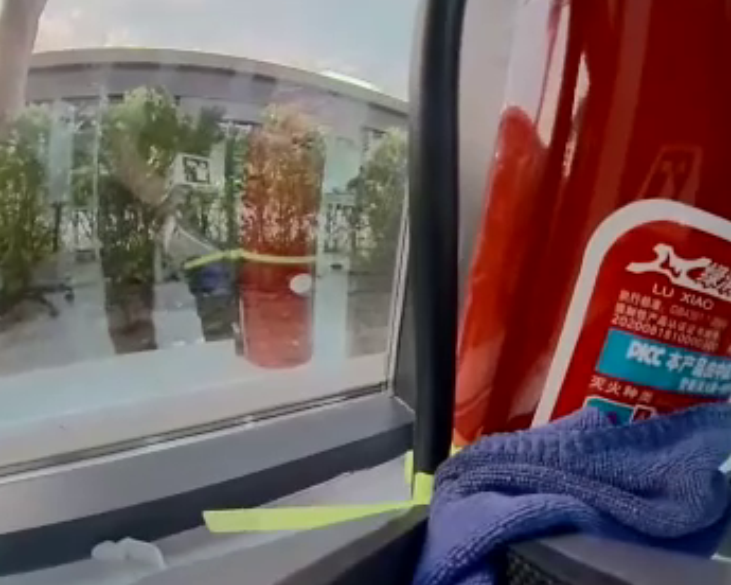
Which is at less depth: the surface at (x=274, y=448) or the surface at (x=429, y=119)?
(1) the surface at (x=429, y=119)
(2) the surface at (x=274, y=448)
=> (1) the surface at (x=429, y=119)
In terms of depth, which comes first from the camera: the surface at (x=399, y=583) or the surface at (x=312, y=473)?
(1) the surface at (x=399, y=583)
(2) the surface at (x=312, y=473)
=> (1) the surface at (x=399, y=583)
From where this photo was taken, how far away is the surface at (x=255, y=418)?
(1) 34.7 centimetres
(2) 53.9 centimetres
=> (1) 34.7 centimetres
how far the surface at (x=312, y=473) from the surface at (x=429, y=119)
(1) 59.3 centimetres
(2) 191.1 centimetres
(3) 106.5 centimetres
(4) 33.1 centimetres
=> (4) 33.1 centimetres
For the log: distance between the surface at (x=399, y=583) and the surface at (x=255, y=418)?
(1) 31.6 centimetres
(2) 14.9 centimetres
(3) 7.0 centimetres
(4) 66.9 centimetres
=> (1) 31.6 centimetres
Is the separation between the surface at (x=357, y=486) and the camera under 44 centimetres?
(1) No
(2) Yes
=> (2) Yes
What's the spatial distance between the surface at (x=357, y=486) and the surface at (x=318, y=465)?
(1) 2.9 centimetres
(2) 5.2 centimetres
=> (2) 5.2 centimetres
